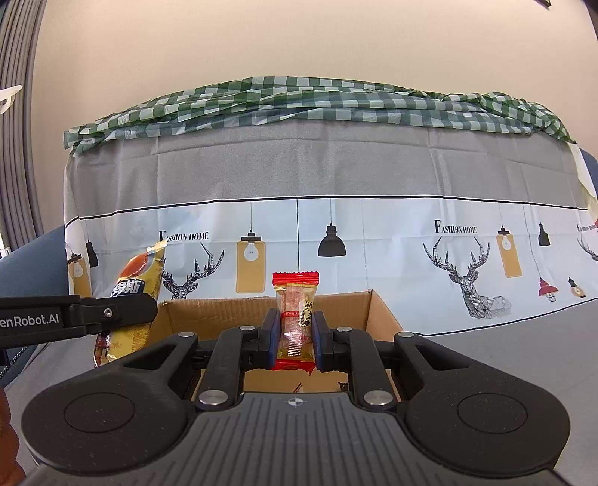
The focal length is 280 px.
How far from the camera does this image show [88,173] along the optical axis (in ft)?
1.755

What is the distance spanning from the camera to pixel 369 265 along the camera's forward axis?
562mm

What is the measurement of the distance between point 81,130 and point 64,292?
398mm

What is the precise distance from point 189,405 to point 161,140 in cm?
64.3

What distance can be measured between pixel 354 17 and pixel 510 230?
2.428ft

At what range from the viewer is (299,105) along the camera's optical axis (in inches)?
21.65

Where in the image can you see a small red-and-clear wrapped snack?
(296, 318)

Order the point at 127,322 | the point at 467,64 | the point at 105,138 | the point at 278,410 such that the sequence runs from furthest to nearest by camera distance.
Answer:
the point at 467,64
the point at 105,138
the point at 127,322
the point at 278,410

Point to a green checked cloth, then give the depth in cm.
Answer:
[318, 105], 55.0 cm

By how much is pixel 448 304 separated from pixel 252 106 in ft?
1.928

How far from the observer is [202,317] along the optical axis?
0.336 metres

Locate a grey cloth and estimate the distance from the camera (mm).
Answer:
(505,344), 381 mm

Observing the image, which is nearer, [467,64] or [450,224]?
[450,224]

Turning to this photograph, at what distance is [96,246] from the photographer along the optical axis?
563 millimetres

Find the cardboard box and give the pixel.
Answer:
(378, 310)

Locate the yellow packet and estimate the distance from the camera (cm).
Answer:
(144,273), 16.3 cm

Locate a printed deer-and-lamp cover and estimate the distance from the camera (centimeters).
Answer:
[374, 239], 57.0 centimeters

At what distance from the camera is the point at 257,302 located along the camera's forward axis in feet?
1.097

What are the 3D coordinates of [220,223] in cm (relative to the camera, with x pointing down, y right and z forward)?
(-5.7, -16.1, 57.7)

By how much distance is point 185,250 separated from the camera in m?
0.568

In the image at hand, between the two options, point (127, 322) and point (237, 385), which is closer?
point (237, 385)

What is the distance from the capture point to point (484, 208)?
571 mm

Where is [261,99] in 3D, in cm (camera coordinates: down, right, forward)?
(-32.7, -7.5, 53.9)
